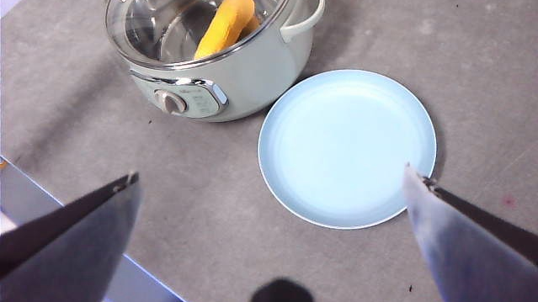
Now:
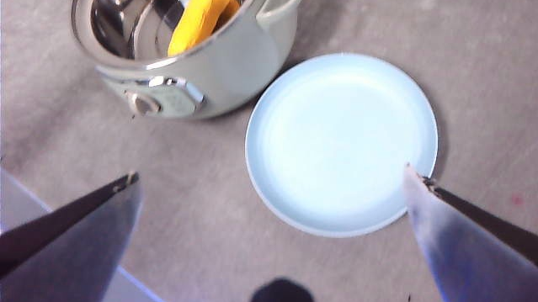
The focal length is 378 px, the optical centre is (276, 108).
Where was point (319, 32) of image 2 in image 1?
[327, 51]
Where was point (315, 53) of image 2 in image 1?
[323, 69]
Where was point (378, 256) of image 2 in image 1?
[382, 251]
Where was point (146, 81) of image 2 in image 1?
[174, 81]
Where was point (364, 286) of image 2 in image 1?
[369, 278]
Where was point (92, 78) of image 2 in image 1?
[111, 86]
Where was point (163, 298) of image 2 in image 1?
[175, 289]
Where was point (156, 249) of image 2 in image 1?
[169, 243]
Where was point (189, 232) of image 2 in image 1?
[202, 228]
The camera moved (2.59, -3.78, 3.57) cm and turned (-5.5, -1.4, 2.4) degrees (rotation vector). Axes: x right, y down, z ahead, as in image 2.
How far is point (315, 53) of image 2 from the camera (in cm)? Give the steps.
Same point in image 1: (323, 69)
Lens distortion: small
Corrected for the turn = (323, 69) rotated by (5.5, 1.4, -2.4) degrees = (331, 29)
Parallax in y = 29 − 53 = -24 px
Pixels from centre = 29 − 108 = -79 px
Depth = (focal length × move down − pixels from centre × move ahead) ÷ parallax = (378 × (-3.78) − (-79) × 3.57) ÷ (-24) = (-1428.84 − (-282.03)) ÷ (-24) = -1146.81 ÷ (-24) = 47.8 cm
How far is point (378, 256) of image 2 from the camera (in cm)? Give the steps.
Same point in image 1: (382, 251)
Lens distortion: small
Corrected for the turn = (382, 251) rotated by (5.5, 1.4, -2.4) degrees = (394, 207)
Parallax in y = 207 − 256 = -49 px
Pixels from centre = 207 − 108 = 99 px
Depth = (focal length × move down − pixels from centre × move ahead) ÷ parallax = (378 × (-3.78) − 99 × 3.57) ÷ (-49) = (-1428.84 − 353.43) ÷ (-49) = -1782.27 ÷ (-49) = 36.4 cm
